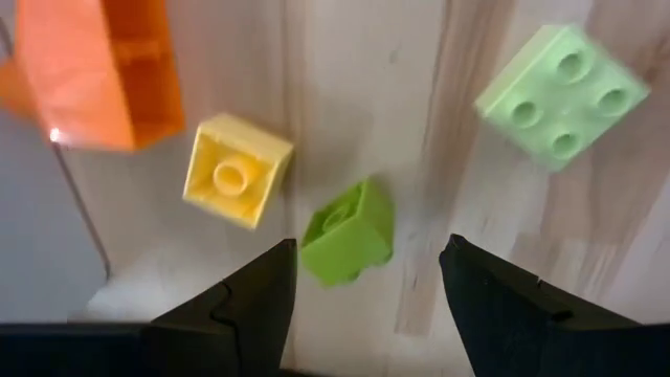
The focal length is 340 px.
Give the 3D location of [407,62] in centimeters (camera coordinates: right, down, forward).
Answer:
(2.5, -4.6, 12.1)

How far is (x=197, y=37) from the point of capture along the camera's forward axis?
129 millimetres

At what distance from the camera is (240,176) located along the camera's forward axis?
131 millimetres

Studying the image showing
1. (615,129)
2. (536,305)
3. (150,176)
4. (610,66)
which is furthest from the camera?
(150,176)

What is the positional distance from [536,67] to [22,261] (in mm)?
234

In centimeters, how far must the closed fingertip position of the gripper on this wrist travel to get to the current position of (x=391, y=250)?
1.3

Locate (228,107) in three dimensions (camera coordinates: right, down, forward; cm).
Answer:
(-4.5, -3.5, 13.9)

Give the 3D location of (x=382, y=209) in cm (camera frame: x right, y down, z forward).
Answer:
(1.7, 0.7, 13.3)

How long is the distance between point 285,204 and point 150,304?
12.0 centimetres

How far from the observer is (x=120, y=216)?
0.577ft

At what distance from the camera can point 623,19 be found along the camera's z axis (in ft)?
0.343

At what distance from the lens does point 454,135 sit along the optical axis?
0.423 feet

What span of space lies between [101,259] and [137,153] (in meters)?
0.080

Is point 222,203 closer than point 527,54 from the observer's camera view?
No

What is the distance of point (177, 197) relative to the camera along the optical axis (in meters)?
0.164

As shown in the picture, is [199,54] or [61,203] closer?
[199,54]

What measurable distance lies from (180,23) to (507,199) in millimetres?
145

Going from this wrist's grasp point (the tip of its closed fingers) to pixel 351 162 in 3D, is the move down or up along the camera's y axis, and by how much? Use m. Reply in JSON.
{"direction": "up", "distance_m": 0.031}

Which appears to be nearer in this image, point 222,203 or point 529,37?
point 529,37

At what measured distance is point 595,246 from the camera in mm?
139

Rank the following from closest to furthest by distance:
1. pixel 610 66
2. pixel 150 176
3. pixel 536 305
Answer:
1. pixel 536 305
2. pixel 610 66
3. pixel 150 176

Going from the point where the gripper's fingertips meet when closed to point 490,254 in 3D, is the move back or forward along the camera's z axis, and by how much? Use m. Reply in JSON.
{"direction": "back", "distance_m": 0.019}

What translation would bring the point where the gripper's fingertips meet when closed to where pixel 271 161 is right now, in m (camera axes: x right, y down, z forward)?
(-0.034, -0.030, 0.013)

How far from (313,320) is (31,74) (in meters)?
0.160

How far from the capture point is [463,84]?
0.121 m

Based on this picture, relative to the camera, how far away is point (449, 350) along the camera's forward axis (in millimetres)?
179
